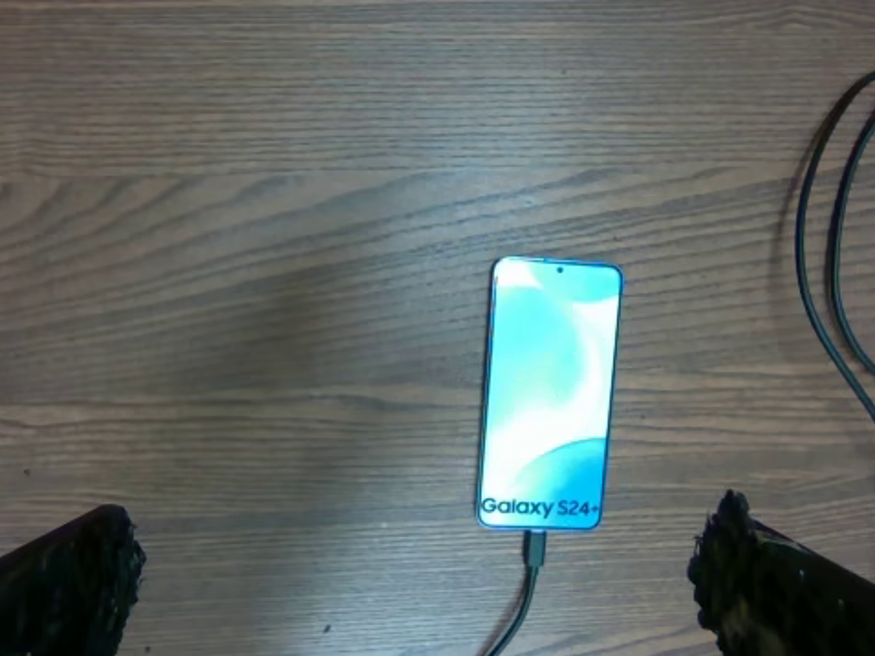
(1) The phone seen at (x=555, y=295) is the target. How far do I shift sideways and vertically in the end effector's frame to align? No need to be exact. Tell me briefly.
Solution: Shift 73 millimeters to the right and 59 millimeters down.
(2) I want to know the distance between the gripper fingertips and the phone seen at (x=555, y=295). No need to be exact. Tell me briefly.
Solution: 260 millimeters away.
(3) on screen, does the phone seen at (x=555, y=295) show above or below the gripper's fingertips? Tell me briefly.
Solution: In the shot, the phone seen at (x=555, y=295) is above the gripper's fingertips.
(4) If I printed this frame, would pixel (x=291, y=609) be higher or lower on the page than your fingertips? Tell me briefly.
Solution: In the frame, pixel (x=291, y=609) appears lower than the fingertips.
